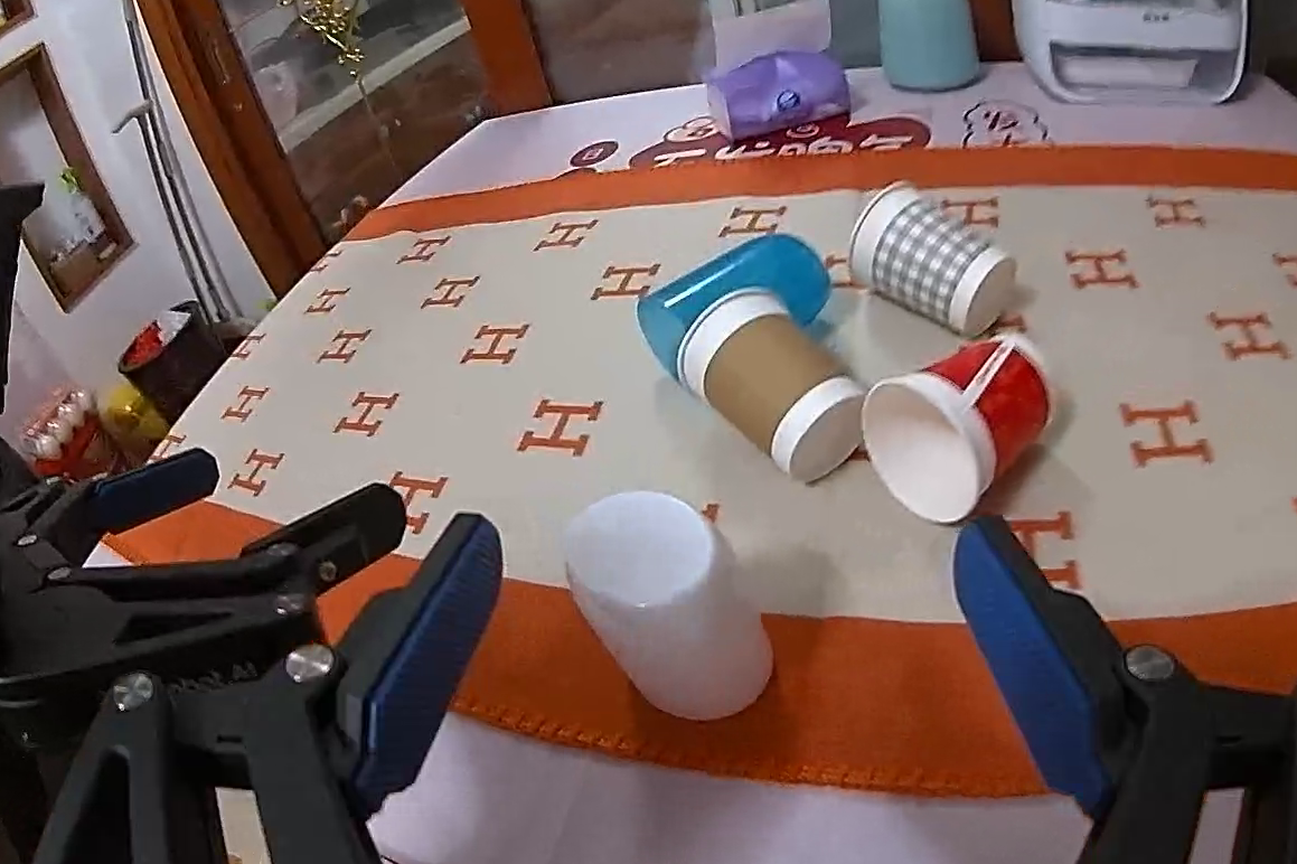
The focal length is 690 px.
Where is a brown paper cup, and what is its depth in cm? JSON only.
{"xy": [783, 392], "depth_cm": 31.8}
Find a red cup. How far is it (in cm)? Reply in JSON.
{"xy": [946, 426], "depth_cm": 28.5}
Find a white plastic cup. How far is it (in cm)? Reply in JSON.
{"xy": [654, 579], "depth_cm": 21.0}
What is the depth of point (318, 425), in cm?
45.9
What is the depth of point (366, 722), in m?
0.068
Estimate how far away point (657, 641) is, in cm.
21.0
